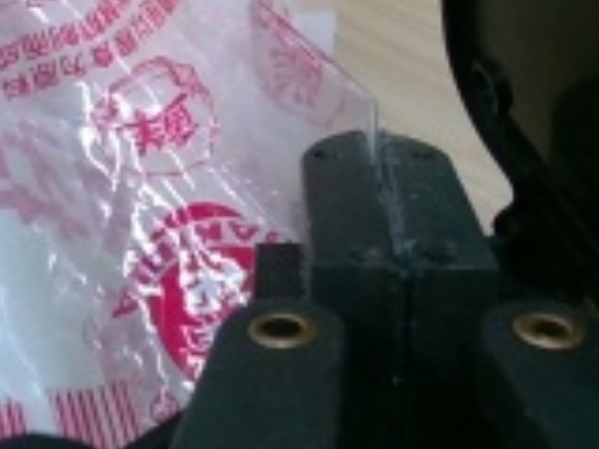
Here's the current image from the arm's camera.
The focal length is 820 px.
Input: Work out how far the point at (125, 65) is from the camera's viewpoint. [centimeters] Tell me briefly.
Output: Roughly 12.9 centimetres from the viewpoint.
Input: Distance of the point at (76, 181) from the lens (centimeters)? Tell me briefly.
Output: It's about 11.5 centimetres away.
Input: Between the point at (196, 125) and the point at (46, 319), how far is it (centimeters)? Tell me briefly.
Output: My estimate is 3.4 centimetres.
Input: Where along the depth axis is the point at (46, 319), counting from the camera (centimeters)? Tell me briefly.
Output: 10.3 centimetres from the camera.
